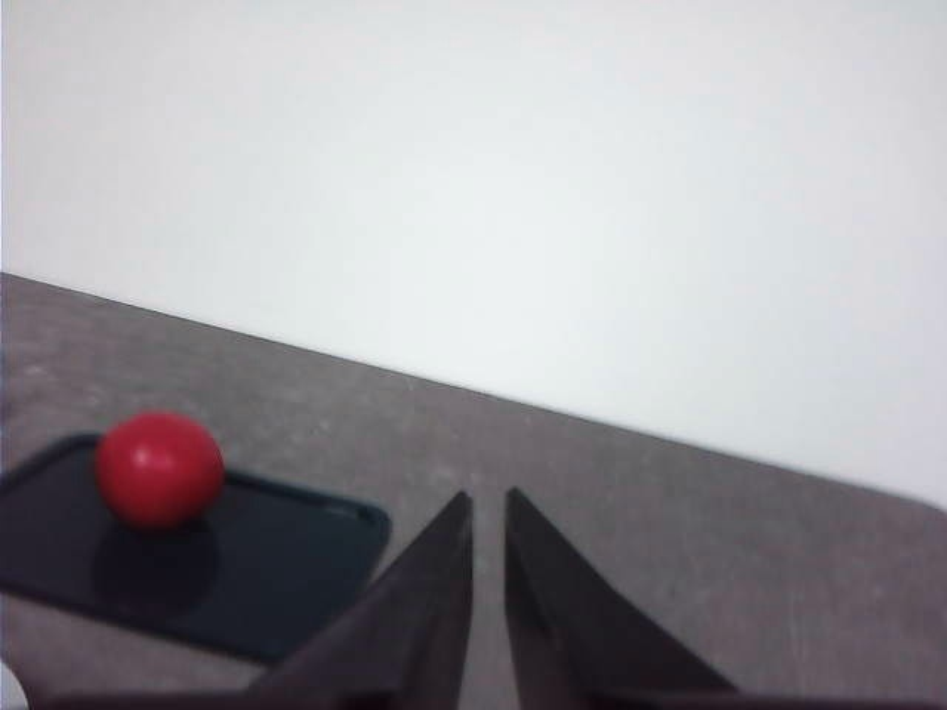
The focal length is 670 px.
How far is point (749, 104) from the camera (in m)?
0.64
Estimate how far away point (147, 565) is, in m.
0.42
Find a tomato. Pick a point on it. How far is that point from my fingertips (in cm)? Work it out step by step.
Where the fingertips would meet: pixel (490, 513), depth ≈ 12.3 cm
Tomato: pixel (159, 462), depth ≈ 42.5 cm
Forward = object depth - fingertip depth = 42.5 - 12.3 = 30.2 cm
Right of the fingertips ≈ -20.8 cm
Down from the fingertips ≈ 4.0 cm
Total distance = sqrt(forward^2 + right^2 + down^2) = sqrt(30.2^2 + (-20.8)^2 + 4.0^2) = 36.9 cm
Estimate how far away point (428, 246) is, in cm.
74.3
